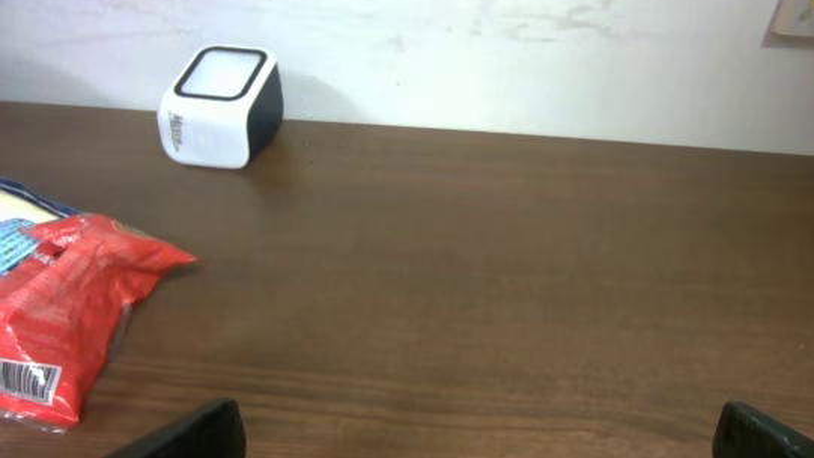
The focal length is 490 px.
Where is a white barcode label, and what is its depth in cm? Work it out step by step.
Location: (27, 378)
Endpoints: (26, 398), (31, 362)
Span in pixels = √((31 − 26)² + (398 − 362)²) = 36 px
Physical span ≈ 1.8 cm
Depth = focal length × physical span / span in pixels = 490 × 1.8 / 36 = 24.5 cm
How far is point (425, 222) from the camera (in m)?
0.442
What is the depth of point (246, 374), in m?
0.293
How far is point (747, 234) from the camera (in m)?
0.466
